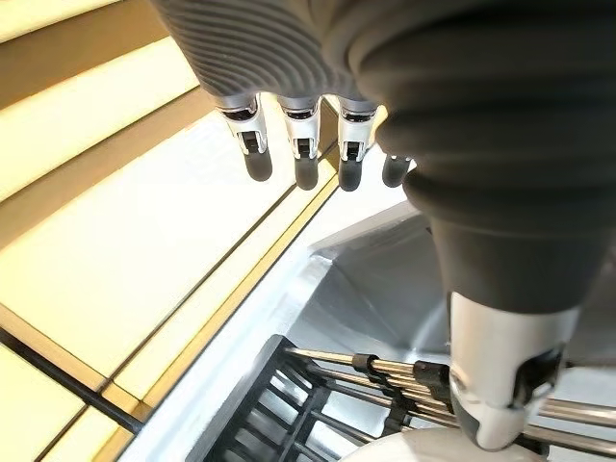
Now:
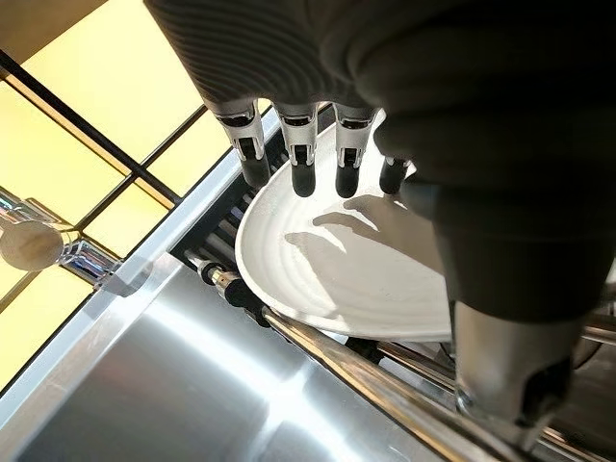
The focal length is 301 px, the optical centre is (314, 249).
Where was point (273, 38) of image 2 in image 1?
on the gripper
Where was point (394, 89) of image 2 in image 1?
on the gripper
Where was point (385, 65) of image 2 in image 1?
on the gripper
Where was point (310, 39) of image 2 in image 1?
on the gripper
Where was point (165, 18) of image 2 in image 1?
on the gripper
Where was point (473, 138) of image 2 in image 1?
on the gripper
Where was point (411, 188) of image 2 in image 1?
on the gripper
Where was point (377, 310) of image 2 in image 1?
out of view
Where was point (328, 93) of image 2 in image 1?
on the gripper
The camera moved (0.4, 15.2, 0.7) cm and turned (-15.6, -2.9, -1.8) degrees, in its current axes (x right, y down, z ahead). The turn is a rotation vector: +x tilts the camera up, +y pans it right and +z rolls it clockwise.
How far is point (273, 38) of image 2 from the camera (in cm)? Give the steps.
Match in image 1: it moves with the camera, so can't triangulate
Depth ≈ 6.9 cm
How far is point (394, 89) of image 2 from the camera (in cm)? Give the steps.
Match in image 1: it moves with the camera, so can't triangulate
Depth ≈ 5.6 cm
